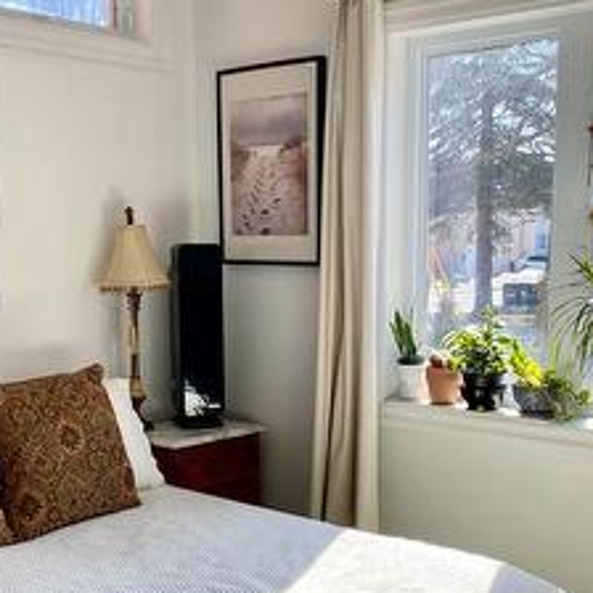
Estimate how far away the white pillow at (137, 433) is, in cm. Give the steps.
Edges: (114, 377), (151, 488)
Actual size ≈ 35.8 cm
Size in pixels = √((151 − 114)² + (488 − 377)²) = 117 px
Focal length ≈ 1010 px
Depth = focal length × actual size ÷ size in pixels = 1010 × 35.8 ÷ 117 = 309.0 cm
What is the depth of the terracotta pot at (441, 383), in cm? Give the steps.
Edges: (443, 366), (443, 405)
Actual size ≈ 12.9 cm
Size in pixels = 405 − 366 = 39 px
Depth = focal length × actual size ÷ size in pixels = 1010 × 12.9 ÷ 39 = 334.1 cm
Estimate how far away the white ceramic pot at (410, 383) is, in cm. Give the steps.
Edges: (418, 363), (418, 403)
Actual size ≈ 13.5 cm
Size in pixels = 403 − 363 = 40 px
Depth = focal length × actual size ÷ size in pixels = 1010 × 13.5 ÷ 40 = 340.9 cm
